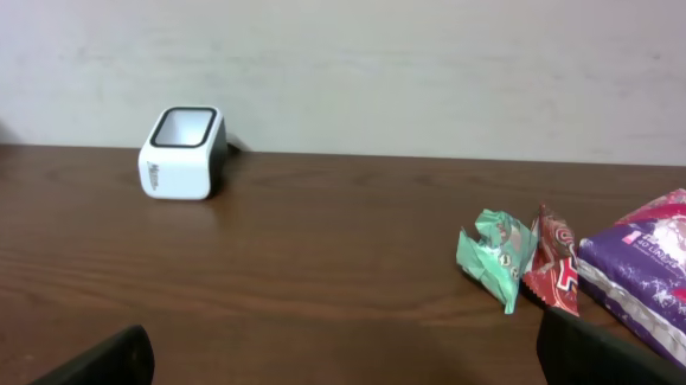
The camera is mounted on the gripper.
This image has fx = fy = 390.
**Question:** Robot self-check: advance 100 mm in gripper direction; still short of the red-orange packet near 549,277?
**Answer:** yes

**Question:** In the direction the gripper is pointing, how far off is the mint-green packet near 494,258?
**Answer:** 209 mm

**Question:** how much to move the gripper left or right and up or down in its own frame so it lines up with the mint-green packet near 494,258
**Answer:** right: 135 mm; down: 100 mm

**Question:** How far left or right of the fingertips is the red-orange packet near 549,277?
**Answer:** right: 174 mm

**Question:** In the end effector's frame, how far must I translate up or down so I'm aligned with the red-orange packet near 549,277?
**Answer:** down: 108 mm

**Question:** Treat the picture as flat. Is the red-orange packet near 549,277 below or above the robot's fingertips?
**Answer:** above

